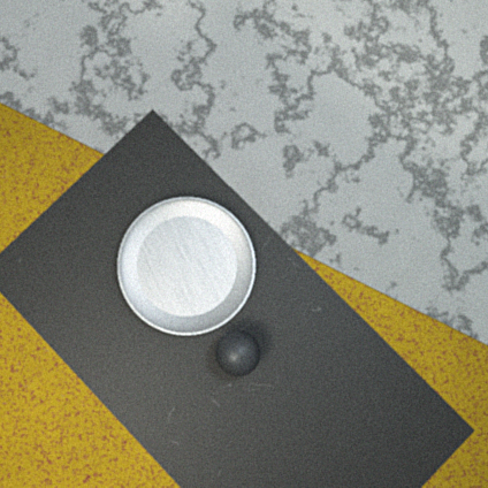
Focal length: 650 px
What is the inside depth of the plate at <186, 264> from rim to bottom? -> 1.0 centimetres
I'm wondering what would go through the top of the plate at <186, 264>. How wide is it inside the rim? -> 17.4 centimetres
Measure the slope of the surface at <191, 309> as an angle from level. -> 0 degrees
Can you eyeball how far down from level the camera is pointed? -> 84 degrees
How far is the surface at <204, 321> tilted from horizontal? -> 22 degrees
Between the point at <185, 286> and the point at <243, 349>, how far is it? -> 11.7 centimetres
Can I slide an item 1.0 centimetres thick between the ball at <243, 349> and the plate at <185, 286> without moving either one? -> yes
